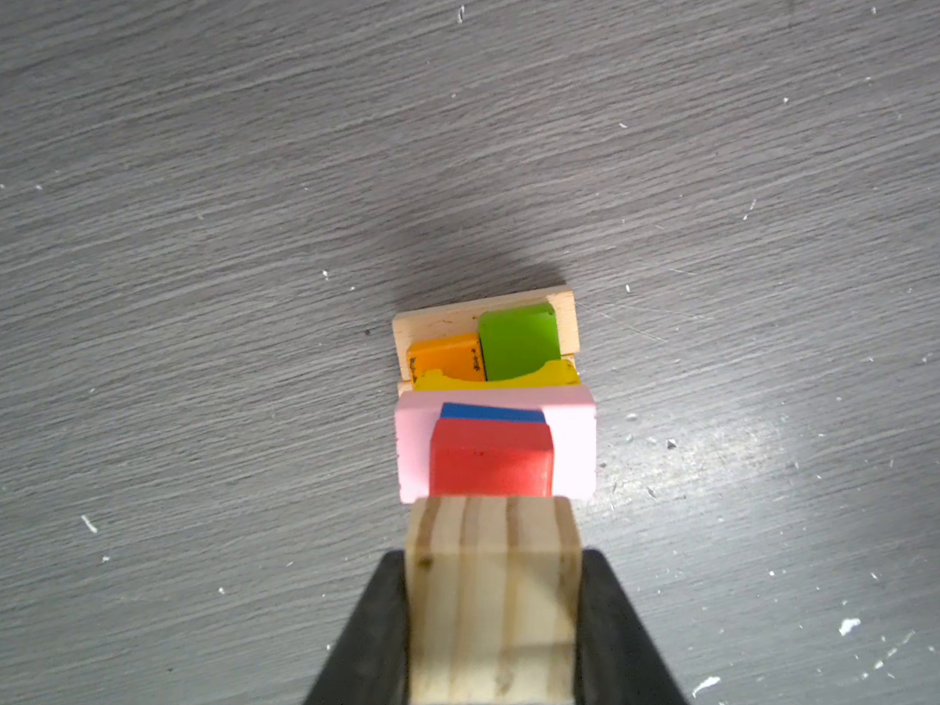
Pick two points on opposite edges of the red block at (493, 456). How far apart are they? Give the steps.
True span ~ 2.9 cm
Edge pixels: (430, 456), (553, 456)
Apparent span = 553 - 430 = 123 px
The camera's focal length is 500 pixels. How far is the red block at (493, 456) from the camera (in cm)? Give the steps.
Distance = focal length * true span / apparent span = 500 * 2.9 / 123 = 11.8 cm
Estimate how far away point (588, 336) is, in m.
0.217
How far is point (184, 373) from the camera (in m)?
0.219
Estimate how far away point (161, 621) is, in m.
0.241
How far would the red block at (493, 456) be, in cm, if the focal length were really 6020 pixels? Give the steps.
Distance = focal length * true span / apparent span = 6020 * 2.9 / 123 = 141.9 cm
